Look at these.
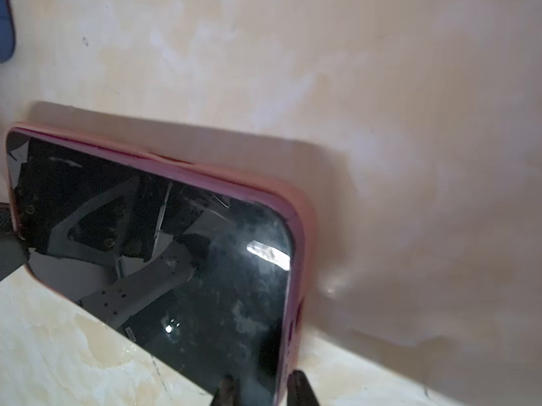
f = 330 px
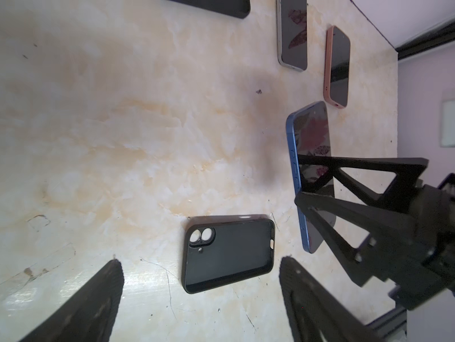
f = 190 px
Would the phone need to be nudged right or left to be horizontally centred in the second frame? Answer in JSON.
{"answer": "left"}
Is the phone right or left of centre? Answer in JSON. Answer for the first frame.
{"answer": "left"}
